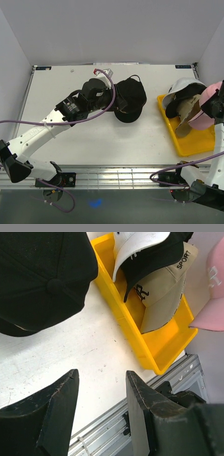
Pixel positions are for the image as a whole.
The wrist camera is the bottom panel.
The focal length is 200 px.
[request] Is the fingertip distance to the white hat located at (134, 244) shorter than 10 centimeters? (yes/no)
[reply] No
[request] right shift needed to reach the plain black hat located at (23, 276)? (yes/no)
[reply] No
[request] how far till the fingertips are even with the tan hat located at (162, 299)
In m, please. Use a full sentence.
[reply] For the fingertips to be even with the tan hat located at (162, 299), the arm must advance 0.307 meters.
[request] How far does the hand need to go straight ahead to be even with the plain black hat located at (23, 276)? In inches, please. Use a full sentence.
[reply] In the pointing direction, the distance still to close between the jaws and the plain black hat located at (23, 276) is 3.7 inches.
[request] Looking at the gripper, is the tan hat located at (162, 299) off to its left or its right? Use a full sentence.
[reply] The lateral correction needed for the tan hat located at (162, 299) is to the right.
